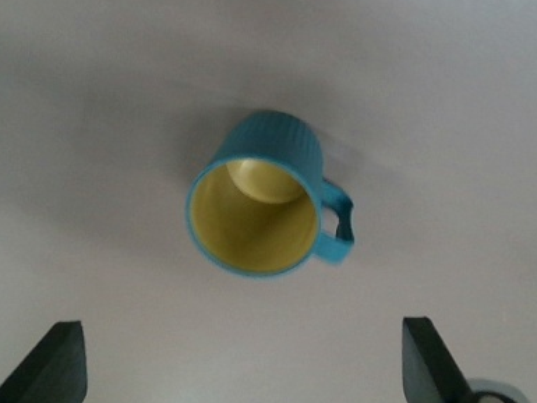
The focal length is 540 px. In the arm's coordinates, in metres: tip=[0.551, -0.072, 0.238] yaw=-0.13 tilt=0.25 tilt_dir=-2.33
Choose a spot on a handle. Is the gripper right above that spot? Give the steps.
Handle: at (329, 248)
Where the gripper would land: (309, 113)
Error right in the image ≈ 0.020 m
Error up in the image ≈ -0.065 m
Image right, in the arm's axes = (cos(yaw), sin(yaw)) = (cos(-0.13), sin(-0.13)) = (0.992, -0.130)
Image up, in the arm's axes = (-sin(yaw), cos(yaw)) = (0.130, 0.992)
Move = error right · image right + error up · image up = 0.020 · (0.992, -0.130) + (-0.065) · (0.130, 0.992) = (0.011, -0.067) m
Target = tip + move = (0.551, -0.072) + (0.011, -0.067) = (0.562, -0.139) m
Length of the move = √(0.011² + (-0.067)²) = 0.068 m
Lined up (within 0.02 m)? 0.068 ≥ 0.02, so no
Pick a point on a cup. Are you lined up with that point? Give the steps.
Cup: at (262, 193)
Where the gripper would land: (309, 113)
Error right in the image ≈ -0.034 m
Error up in the image ≈ -0.062 m
Image right, in the arm's axes = (cos(yaw), sin(yaw)) = (cos(-0.13), sin(-0.13)) = (0.992, -0.130)
Image up, in the arm's axes = (-sin(yaw), cos(yaw)) = (0.130, 0.992)
Move = error right · image right + error up · image up = -0.034 · (0.992, -0.130) + (-0.062) · (0.130, 0.992) = (-0.042, -0.057) m
Target = tip + move = (0.551, -0.072) + (-0.042, -0.057) = (0.509, -0.129) m
Length of the move = √((-0.042)² + (-0.057)²) = 0.071 m
Lined up (within 0.02 m)? 0.071 ≥ 0.02, so no
